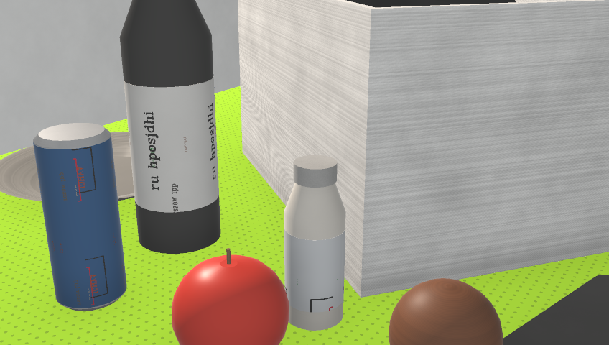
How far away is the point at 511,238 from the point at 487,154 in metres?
0.08

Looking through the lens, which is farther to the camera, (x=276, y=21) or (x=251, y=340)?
(x=276, y=21)

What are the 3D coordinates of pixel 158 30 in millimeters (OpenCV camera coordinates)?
(-115, -112, 519)

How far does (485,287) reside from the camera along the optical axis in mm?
528

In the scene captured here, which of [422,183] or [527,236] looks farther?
[527,236]

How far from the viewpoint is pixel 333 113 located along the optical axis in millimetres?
525

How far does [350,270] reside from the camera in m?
0.53

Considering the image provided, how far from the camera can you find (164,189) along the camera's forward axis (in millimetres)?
561

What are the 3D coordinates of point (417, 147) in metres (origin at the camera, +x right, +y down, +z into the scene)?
(0.084, -0.018, 0.485)

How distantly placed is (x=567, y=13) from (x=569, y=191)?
0.15 m

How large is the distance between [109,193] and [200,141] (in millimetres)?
107

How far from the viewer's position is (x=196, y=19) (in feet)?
1.76

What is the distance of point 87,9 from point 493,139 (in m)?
0.70

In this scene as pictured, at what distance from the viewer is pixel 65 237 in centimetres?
46.9

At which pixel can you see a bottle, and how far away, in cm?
[314, 245], 44.7 cm

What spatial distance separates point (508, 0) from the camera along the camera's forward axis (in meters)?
0.66

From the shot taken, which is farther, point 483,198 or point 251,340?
point 483,198

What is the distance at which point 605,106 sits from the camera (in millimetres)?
531
